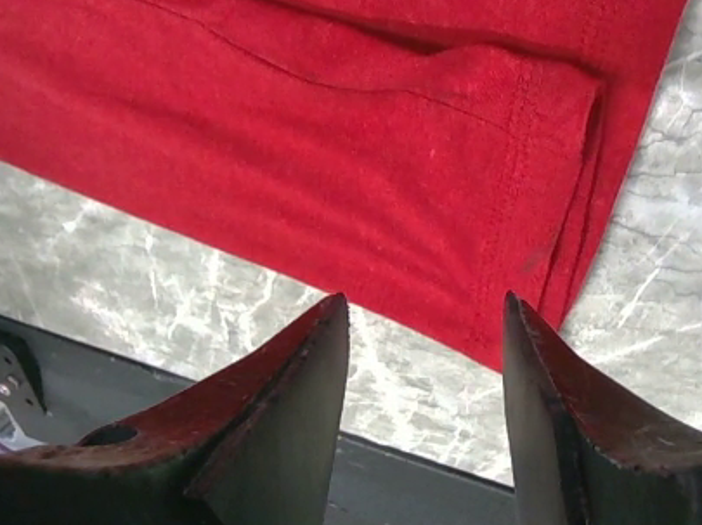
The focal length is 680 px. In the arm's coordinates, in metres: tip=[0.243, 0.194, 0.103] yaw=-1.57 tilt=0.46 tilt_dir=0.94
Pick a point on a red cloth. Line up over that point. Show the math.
Red cloth: at (354, 49)
Going straight down, the gripper lands at: (531, 146)
Offset right in the image ~ -0.061 m
Offset up in the image ~ 0.022 m
Image right, in the arm's axes = (cos(yaw), sin(yaw)) = (cos(-1.57), sin(-1.57)) = (0.001, -1.000)
Image up, in the arm's axes = (-sin(yaw), cos(yaw)) = (1.000, 0.001)
Move = offset right * image right + offset up * image up = -0.061 * (0.001, -1.000) + 0.022 * (1.000, 0.001) = (0.022, 0.061) m
Goal = tip + move = (0.243, 0.194) + (0.022, 0.061) = (0.265, 0.255) m
Distance to move = sqrt(0.022**2 + 0.061**2) = 0.065 m
Lined up to begin with (within 0.02 m)? 0.065 >= 0.02, so no
